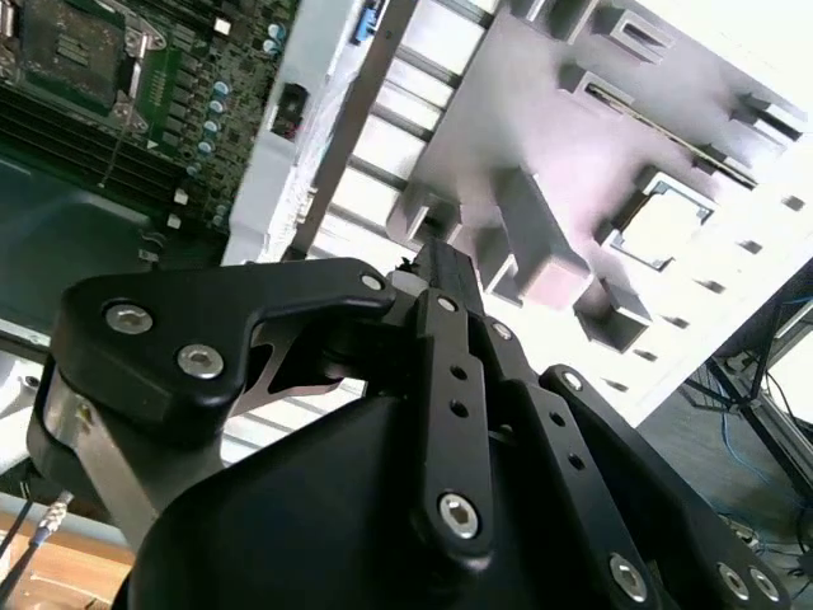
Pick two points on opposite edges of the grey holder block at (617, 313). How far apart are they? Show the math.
True size ≈ 4.6 cm
Opposite edges: (596, 341), (632, 294)
Size in the image = √((632 − 596)² + (341 − 294)²) = 59 px
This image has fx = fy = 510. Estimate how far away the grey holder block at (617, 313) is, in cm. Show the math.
Distance from the camera = focal length × true size / size in the image = 510 × 4.6 / 59 = 39.8 cm
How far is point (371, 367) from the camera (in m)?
0.110
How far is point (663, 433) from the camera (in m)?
1.608
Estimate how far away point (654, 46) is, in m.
0.293
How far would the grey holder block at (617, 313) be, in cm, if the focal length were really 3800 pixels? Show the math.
Distance from the camera = focal length × true size / size in the image = 3800 × 4.6 / 59 = 296.3 cm
